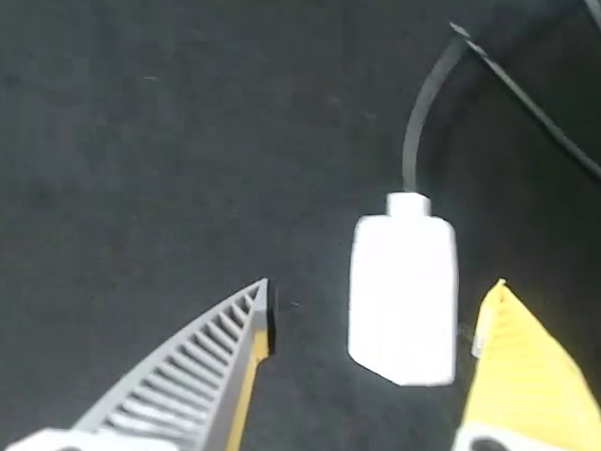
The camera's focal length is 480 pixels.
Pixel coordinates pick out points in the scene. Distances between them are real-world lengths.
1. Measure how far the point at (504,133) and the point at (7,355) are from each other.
The distance is about 22.4 centimetres.
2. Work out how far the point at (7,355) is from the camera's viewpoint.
Roughly 21.3 centimetres from the viewpoint.
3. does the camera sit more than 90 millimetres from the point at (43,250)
yes
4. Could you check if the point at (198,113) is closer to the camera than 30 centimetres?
yes
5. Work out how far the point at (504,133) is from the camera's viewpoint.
It's about 16.3 centimetres away.
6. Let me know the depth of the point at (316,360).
Its depth is about 17.8 centimetres.
